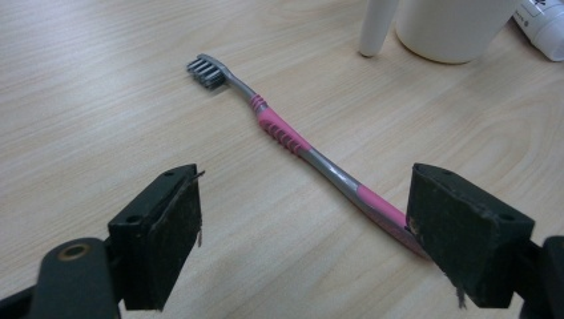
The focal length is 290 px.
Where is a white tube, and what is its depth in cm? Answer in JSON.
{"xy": [374, 16], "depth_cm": 19.0}
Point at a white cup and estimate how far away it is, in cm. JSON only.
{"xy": [447, 29], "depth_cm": 19.6}
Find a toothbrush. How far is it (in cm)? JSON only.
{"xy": [208, 71], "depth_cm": 18.4}
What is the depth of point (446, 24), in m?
0.194
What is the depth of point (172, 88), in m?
0.185
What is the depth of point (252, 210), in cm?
13.7
